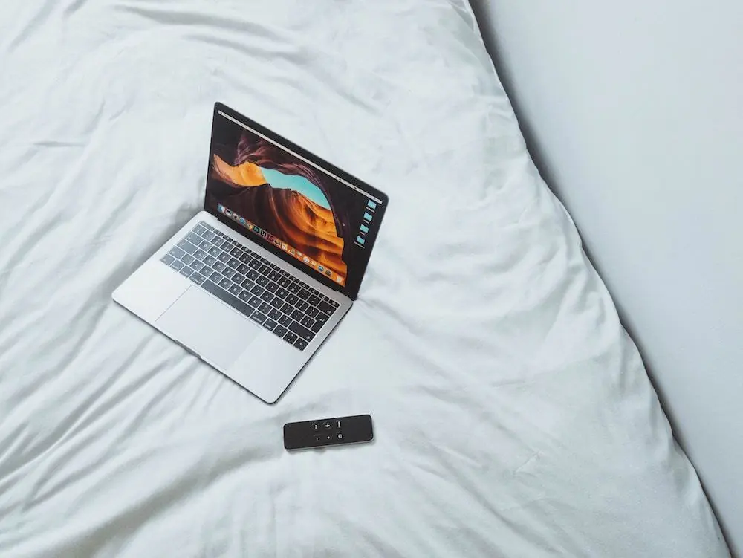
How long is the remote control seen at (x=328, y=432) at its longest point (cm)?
The real-world length of the remote control seen at (x=328, y=432) comes to approximately 13 cm.
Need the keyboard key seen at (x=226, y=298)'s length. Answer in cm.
In the real world, the longest dimension of the keyboard key seen at (x=226, y=298) is about 10 cm.
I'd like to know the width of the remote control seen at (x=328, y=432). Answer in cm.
To fit around the remote control seen at (x=328, y=432), the fingers should spread 4 cm.
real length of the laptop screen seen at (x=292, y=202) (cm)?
The maximum extent of the laptop screen seen at (x=292, y=202) is roughly 31 cm.
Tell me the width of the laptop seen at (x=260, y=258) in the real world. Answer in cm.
The width across the laptop seen at (x=260, y=258) works out to 29 cm.
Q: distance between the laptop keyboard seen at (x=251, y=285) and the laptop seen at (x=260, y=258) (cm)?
A string stretched from the laptop keyboard seen at (x=251, y=285) to the laptop seen at (x=260, y=258) would measure 6 cm.
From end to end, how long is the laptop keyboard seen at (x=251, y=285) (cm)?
A ruler laid along the laptop keyboard seen at (x=251, y=285) would read about 27 cm.
